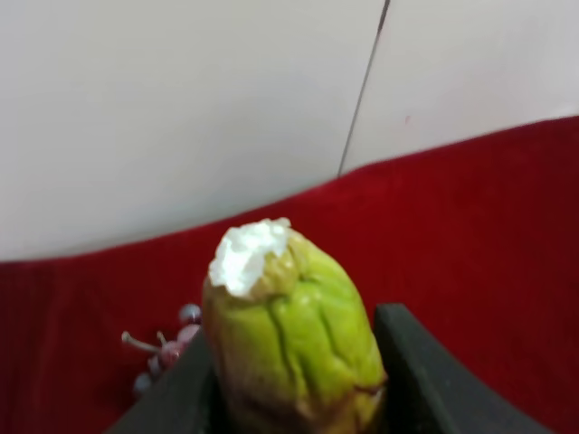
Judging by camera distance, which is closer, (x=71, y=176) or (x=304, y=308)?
(x=304, y=308)

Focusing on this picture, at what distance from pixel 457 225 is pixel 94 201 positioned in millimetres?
354

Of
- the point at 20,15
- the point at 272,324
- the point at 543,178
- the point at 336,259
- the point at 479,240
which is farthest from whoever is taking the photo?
the point at 543,178

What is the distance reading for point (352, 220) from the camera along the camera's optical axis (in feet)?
1.82

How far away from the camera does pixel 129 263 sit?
46.9cm

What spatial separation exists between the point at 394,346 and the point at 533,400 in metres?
0.39

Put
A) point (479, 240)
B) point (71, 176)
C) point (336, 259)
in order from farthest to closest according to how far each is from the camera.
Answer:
point (479, 240)
point (336, 259)
point (71, 176)

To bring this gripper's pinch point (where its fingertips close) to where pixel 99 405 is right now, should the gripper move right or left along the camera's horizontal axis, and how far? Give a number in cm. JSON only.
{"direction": "left", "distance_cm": 13.5}

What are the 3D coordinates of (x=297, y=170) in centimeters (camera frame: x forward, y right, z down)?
(59.2, 0.5, -5.2)

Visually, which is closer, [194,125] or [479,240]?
[194,125]

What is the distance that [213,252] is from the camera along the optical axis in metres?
0.49

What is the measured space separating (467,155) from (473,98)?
0.07m

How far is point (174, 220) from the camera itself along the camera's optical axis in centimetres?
55.4

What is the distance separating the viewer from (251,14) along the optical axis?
439 millimetres

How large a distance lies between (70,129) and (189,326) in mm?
189

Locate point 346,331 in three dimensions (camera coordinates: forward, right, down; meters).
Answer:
(0.083, 0.008, 0.017)

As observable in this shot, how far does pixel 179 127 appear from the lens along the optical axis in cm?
48.1

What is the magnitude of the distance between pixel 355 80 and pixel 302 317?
1.604ft

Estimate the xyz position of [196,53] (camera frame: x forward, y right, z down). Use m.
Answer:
(0.440, -0.076, -0.131)

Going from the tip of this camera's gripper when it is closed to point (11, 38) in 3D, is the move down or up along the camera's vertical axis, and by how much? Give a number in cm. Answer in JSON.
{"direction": "up", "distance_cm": 14.7}

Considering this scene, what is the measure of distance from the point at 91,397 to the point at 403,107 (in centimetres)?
41.8

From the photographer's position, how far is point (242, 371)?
0.262 feet

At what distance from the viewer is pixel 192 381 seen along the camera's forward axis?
0.09 metres

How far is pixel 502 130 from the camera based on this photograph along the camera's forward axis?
71.7 cm

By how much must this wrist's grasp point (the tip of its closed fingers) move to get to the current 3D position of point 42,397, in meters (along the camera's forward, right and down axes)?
(0.256, -0.173, 0.093)

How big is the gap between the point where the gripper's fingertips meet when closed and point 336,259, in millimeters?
393

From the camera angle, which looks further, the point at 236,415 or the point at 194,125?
the point at 194,125
